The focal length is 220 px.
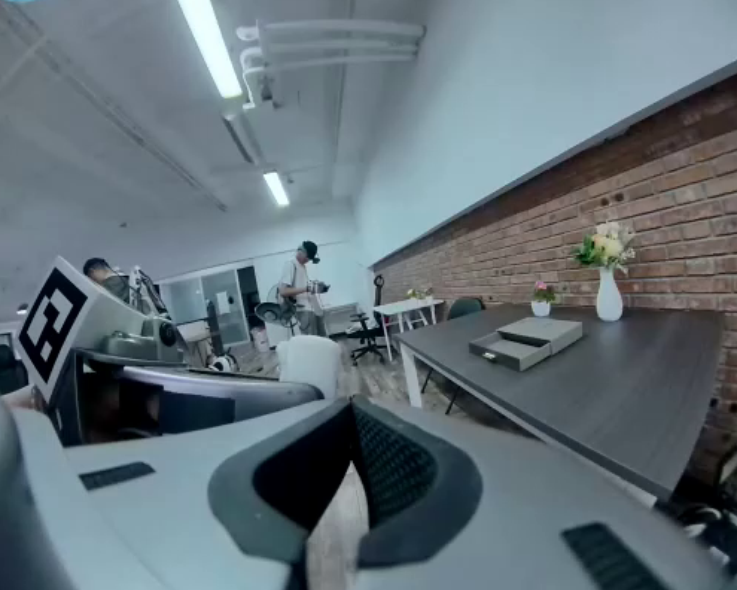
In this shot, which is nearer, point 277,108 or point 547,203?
point 547,203

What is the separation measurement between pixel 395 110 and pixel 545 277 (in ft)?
6.672

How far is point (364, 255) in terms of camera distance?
4572mm

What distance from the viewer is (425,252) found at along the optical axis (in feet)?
7.821

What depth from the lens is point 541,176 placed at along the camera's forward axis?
35.54 inches

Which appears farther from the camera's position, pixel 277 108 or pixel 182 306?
pixel 182 306

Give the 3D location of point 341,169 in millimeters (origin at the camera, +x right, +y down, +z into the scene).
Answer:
(-437, -2113, 3438)

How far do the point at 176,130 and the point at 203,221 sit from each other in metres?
2.761

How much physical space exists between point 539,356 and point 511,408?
8.80 inches

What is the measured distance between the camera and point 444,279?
83.02 inches

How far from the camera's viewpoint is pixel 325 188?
4058mm

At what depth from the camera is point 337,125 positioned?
2363 mm

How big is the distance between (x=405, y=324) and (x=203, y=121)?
3.232 meters

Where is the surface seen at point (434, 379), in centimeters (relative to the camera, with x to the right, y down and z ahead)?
(63.4, 81.5, 208.8)

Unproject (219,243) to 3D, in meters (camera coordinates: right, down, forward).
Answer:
(-3.235, -1.094, 4.249)

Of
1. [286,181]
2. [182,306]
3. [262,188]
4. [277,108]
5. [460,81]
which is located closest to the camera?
[460,81]

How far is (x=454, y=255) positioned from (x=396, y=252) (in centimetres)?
133.8

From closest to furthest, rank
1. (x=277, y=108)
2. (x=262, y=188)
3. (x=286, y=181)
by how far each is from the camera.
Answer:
(x=277, y=108) < (x=286, y=181) < (x=262, y=188)

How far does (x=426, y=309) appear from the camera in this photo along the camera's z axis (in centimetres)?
222.4

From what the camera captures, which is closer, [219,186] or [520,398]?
[520,398]

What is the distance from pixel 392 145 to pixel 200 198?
3879 millimetres

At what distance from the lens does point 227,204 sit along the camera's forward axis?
4.013m

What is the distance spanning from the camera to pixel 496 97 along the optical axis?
83.6 centimetres
